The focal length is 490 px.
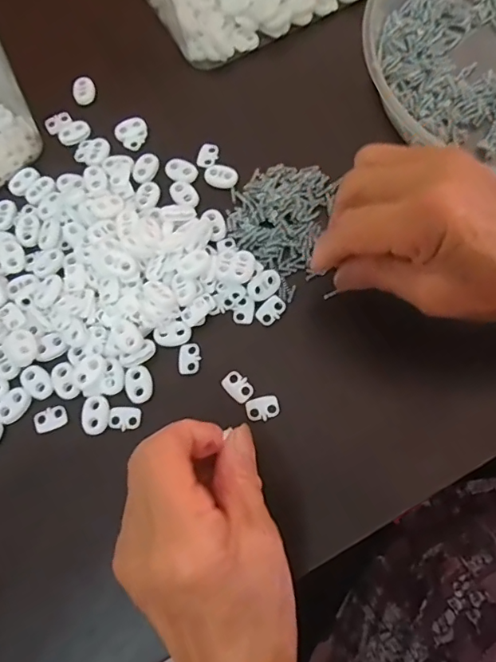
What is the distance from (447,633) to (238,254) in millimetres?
253

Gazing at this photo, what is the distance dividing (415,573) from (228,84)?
1.258 ft

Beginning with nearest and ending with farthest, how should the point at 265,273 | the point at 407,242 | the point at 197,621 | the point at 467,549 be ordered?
the point at 197,621
the point at 407,242
the point at 265,273
the point at 467,549

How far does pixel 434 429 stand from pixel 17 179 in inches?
13.73

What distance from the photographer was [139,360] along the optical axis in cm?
29.0

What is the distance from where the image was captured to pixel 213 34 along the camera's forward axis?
36.2 cm

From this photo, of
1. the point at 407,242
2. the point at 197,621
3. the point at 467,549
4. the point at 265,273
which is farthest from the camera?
the point at 467,549

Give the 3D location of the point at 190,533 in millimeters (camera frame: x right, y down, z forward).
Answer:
(-21, 74, 180)

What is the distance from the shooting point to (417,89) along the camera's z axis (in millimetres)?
347

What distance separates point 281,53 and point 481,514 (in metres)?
0.377

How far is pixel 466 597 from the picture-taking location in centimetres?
28.4

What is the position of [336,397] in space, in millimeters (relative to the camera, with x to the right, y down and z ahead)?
(64, 48, 356)

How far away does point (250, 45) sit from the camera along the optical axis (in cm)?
37.1

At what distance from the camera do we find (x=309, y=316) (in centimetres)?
33.9

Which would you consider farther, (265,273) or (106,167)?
(106,167)

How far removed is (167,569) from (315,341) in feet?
0.654

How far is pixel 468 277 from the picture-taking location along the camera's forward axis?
0.210 meters

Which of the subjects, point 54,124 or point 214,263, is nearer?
point 214,263

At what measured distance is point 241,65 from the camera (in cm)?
37.9

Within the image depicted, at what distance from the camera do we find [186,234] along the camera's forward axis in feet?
1.005

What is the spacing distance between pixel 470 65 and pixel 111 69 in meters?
0.265

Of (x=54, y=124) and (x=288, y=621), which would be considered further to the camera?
(x=54, y=124)

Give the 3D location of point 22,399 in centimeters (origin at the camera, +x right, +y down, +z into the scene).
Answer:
(-13.3, 4.0, 29.1)
